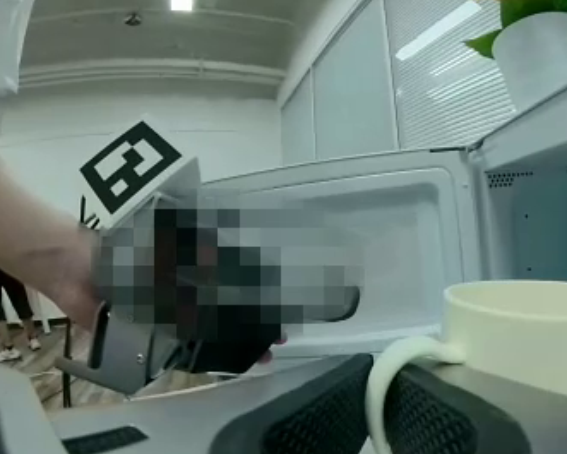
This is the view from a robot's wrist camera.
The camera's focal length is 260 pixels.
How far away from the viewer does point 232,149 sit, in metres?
about 2.989 metres
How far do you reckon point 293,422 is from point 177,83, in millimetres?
about 3544 millimetres
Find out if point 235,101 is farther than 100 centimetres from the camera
yes
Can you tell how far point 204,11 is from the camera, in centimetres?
about 211.2 centimetres
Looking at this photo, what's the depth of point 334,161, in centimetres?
about 26.5 centimetres
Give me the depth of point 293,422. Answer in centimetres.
about 6.7 centimetres
